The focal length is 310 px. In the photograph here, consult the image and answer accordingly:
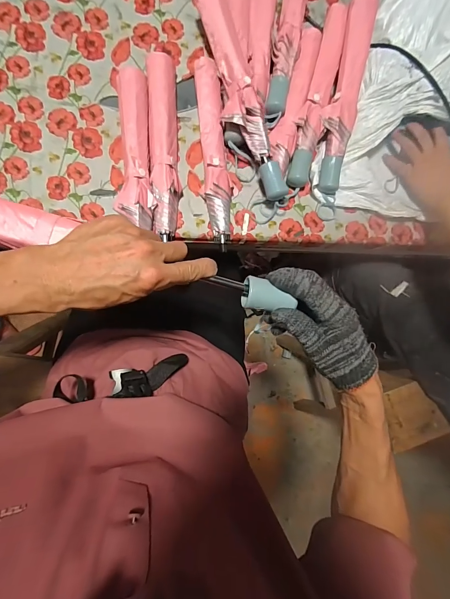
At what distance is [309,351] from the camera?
13.24 inches

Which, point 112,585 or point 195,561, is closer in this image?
point 112,585

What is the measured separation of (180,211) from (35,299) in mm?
353

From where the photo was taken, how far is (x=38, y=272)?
259mm

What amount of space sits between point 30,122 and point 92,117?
10.2 cm

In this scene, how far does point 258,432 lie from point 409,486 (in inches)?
35.10

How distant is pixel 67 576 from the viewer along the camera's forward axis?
183 mm

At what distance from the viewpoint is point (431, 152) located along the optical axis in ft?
1.895

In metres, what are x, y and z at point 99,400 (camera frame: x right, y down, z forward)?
(-0.141, 0.114, 0.349)

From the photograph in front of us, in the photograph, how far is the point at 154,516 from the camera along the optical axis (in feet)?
0.788

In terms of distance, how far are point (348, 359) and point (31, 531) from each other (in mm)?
296

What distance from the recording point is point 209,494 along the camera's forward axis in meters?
0.301

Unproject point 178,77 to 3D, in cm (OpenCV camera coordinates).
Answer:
(-8.6, -41.3, 57.6)

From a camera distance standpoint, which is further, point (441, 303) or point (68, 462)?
point (441, 303)

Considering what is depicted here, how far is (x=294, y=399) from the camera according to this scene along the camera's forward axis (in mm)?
1300

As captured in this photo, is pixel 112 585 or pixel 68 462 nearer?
pixel 112 585

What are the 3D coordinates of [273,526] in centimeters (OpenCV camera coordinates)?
(4.7, 21.8, 29.6)

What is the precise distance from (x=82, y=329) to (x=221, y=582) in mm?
476

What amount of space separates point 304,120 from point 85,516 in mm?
630

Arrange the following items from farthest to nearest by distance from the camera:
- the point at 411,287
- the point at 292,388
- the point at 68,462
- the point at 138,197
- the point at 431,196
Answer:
the point at 292,388
the point at 411,287
the point at 431,196
the point at 138,197
the point at 68,462

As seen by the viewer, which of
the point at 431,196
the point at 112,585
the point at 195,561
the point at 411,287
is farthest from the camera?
the point at 411,287

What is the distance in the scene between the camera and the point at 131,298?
0.282 metres

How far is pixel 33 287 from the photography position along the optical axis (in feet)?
0.833
